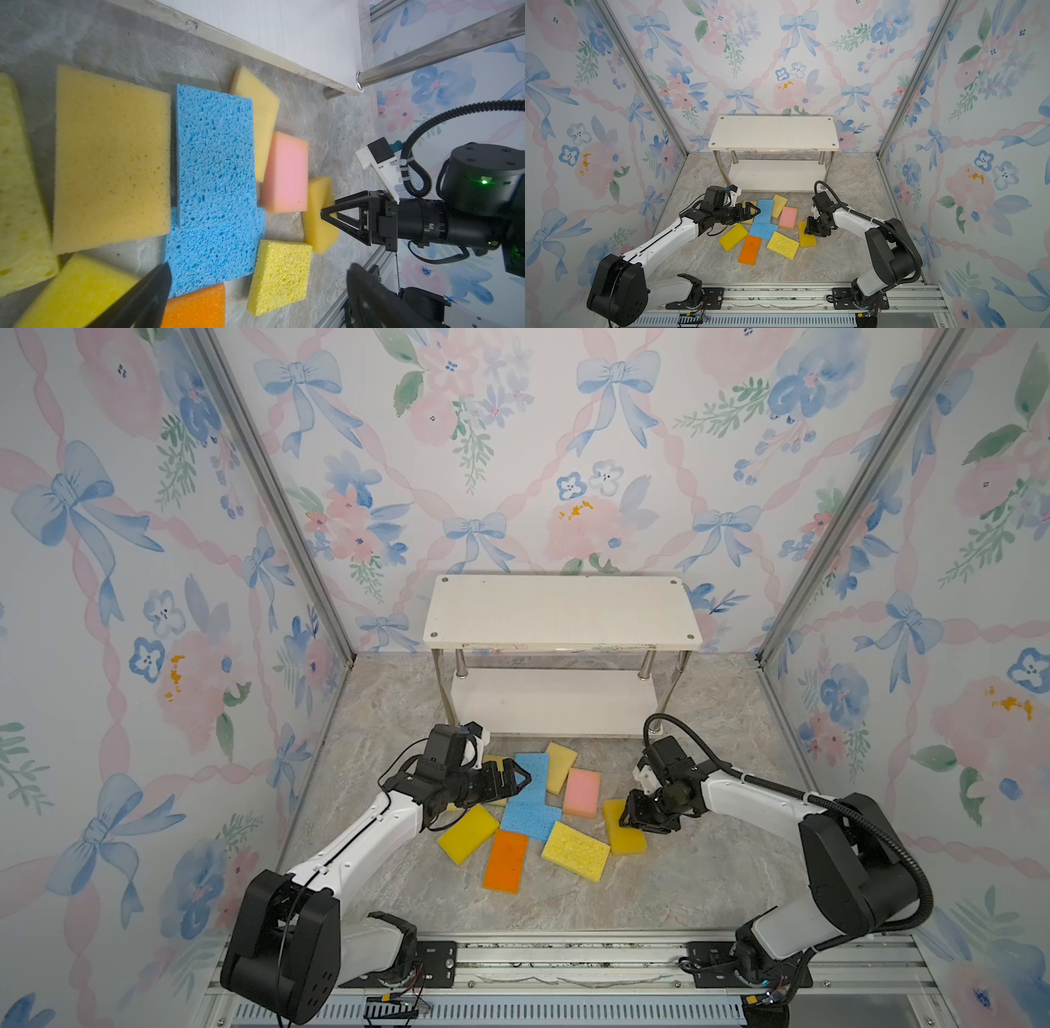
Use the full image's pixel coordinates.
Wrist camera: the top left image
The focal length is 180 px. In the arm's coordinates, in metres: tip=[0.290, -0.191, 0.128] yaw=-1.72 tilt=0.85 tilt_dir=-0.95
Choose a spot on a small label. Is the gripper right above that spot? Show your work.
Small label: pixel (431, 226)
Going straight down, the gripper lands at: (185, 234)
Error right in the image: about 0.278 m
Error up in the image: about -0.010 m (measured parallel to the ground, though from here the point appears above the landing spot)
Image right, in the arm's axes = (cos(yaw), sin(yaw)) = (cos(-1.72), sin(-1.72)) = (-0.149, -0.989)
Image up, in the arm's axes = (-sin(yaw), cos(yaw)) = (0.989, -0.149)
Move = error right * image right + error up * image up = 0.278 * (-0.149, -0.989) + (-0.010) * (0.989, -0.149) = (-0.051, -0.273) m
New position = tip + move = (0.290, -0.191) + (-0.051, -0.273) = (0.239, -0.464) m
Length of the move = sqrt((-0.051)^2 + (-0.273)^2) = 0.278 m
Lined up (within 0.02 m)? 0.278 >= 0.02, so no
